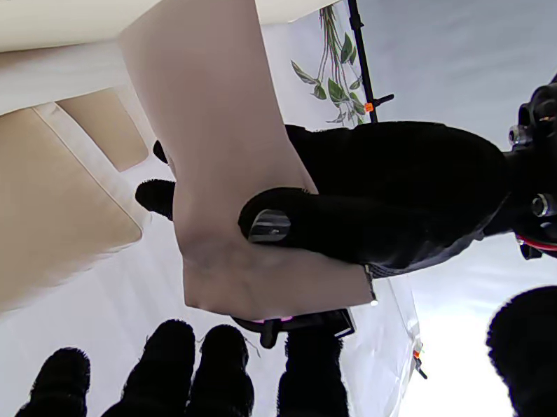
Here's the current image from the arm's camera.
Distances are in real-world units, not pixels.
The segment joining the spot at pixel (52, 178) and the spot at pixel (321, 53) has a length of 74.5 cm.
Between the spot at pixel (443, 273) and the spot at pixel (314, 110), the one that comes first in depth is the spot at pixel (314, 110).
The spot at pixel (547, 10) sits 103.8 cm from the camera.
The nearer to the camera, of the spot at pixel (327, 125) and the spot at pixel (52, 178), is the spot at pixel (52, 178).
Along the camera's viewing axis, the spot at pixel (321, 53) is 97.0 cm out.
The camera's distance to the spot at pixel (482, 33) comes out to 109.0 cm.
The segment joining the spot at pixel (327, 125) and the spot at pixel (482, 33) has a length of 50.5 cm.
